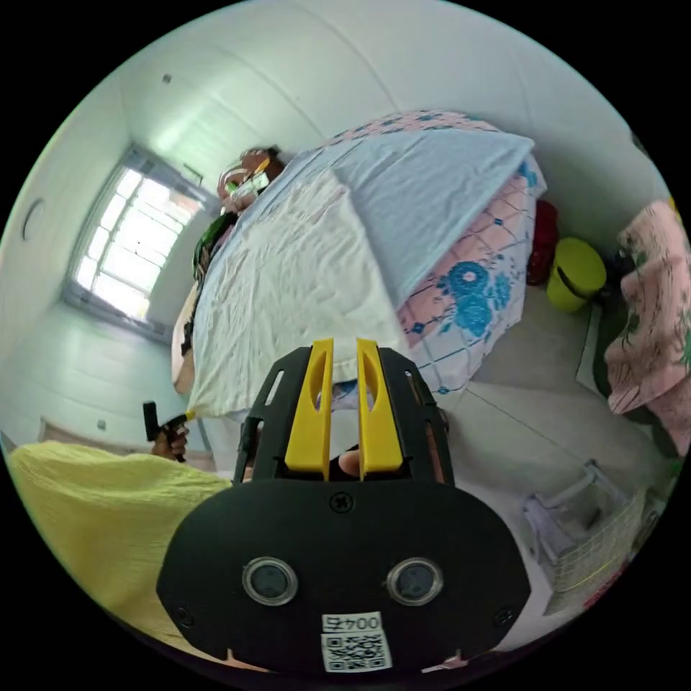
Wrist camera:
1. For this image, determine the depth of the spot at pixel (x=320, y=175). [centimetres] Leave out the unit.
55
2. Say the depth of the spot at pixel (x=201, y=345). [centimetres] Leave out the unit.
70
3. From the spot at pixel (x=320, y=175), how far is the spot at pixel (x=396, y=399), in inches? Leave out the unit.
31
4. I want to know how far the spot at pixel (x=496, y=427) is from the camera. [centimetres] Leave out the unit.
81
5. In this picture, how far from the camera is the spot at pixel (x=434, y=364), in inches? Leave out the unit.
9
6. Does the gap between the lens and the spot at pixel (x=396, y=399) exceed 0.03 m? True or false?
true
